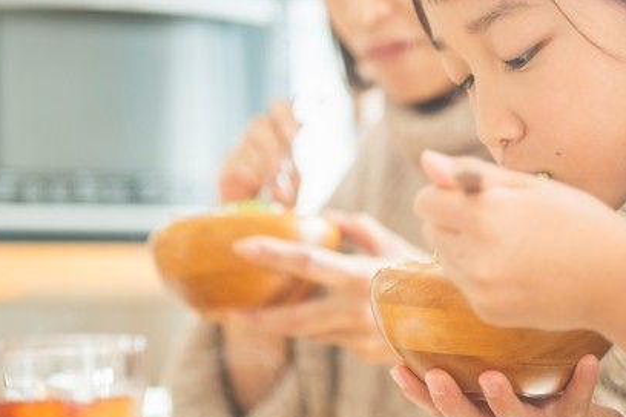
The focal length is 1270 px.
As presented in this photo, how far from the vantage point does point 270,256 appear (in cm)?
127

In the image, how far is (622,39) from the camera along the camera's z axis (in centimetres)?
86

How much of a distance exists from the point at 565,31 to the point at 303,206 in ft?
5.52

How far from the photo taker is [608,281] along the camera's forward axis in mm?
639

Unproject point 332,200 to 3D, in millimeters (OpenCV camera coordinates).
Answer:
(32, -14, 2079)

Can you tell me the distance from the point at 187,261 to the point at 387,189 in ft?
2.20

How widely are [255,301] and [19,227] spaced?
3.67 feet

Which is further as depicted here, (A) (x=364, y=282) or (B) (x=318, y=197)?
(B) (x=318, y=197)

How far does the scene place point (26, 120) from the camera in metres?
2.36

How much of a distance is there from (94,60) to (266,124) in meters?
0.85

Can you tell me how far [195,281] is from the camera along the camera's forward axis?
1.31 metres

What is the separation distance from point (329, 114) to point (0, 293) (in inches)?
29.4

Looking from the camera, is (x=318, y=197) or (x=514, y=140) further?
(x=318, y=197)

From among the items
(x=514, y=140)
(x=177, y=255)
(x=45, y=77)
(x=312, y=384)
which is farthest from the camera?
(x=45, y=77)

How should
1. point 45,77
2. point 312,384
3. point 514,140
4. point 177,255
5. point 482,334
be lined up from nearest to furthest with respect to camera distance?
point 482,334 < point 514,140 < point 177,255 < point 312,384 < point 45,77

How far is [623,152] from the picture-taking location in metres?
0.88

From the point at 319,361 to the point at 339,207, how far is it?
0.30 m

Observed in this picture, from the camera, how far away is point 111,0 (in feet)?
7.84

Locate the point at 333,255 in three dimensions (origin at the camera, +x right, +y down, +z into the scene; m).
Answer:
(0.02, 0.05, 1.31)

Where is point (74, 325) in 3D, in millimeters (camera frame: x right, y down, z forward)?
(-458, 225, 2475)

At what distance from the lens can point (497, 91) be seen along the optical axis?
903 mm

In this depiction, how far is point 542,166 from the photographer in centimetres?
89

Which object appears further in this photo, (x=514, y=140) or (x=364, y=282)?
(x=364, y=282)
